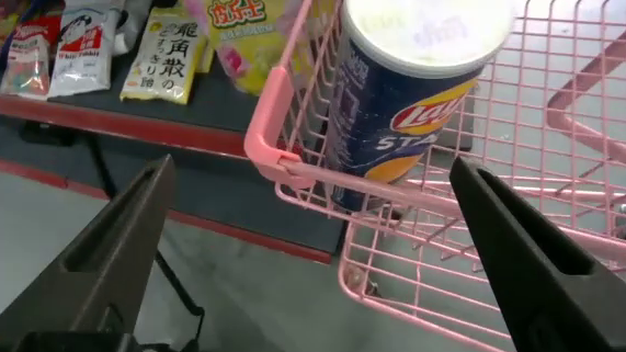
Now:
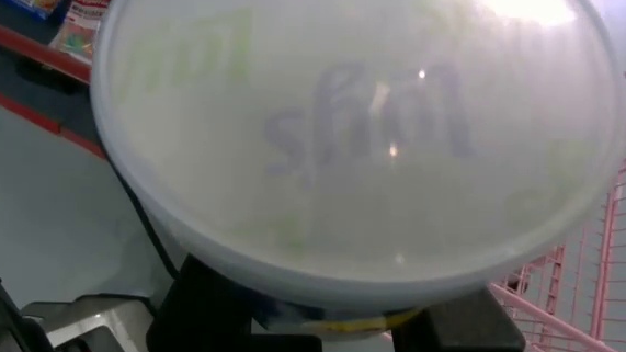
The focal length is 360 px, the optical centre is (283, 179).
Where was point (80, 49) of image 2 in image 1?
[26, 87]
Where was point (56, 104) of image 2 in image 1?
[58, 159]
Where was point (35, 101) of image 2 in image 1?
[40, 161]
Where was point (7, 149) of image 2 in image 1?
[28, 215]
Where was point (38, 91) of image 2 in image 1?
[42, 151]
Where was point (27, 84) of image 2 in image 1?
[31, 147]
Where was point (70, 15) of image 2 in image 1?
[11, 55]
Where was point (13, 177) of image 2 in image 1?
[37, 241]
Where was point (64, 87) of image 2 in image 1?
[63, 140]
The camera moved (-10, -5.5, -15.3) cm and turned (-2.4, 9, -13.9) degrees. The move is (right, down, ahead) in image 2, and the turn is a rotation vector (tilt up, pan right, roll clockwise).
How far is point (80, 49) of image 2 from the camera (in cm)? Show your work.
In image 1: (26, 87)
Lens distortion: small
Corrected for the turn = (26, 87) rotated by (2.4, -9, 13.9) degrees = (-38, -19)
Parallax in x = -38 − 80 = -118 px
Pixels from centre = -38 − 283 = -321 px
Depth = (focal length × move right − pixels from centre × move ahead) ÷ parallax = (360 × (-10) − (-321) × (-15.3)) ÷ (-118) = (-3600 − 4911.3) ÷ (-118) = -8511.3 ÷ (-118) = 72.1 cm
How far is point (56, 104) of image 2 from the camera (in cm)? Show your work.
In image 1: (58, 159)
Lens distortion: small
Corrected for the turn = (58, 159) rotated by (2.4, -9, 13.9) degrees = (-16, 73)
Parallax in x = -16 − 56 = -72 px
Pixels from centre = -16 − 283 = -299 px
Depth = (focal length × move right − pixels from centre × move ahead) ÷ parallax = (360 × (-10) − (-299) × (-15.3)) ÷ (-72) = (-3600 − 4574.7) ÷ (-72) = -8174.7 ÷ (-72) = 113.5 cm
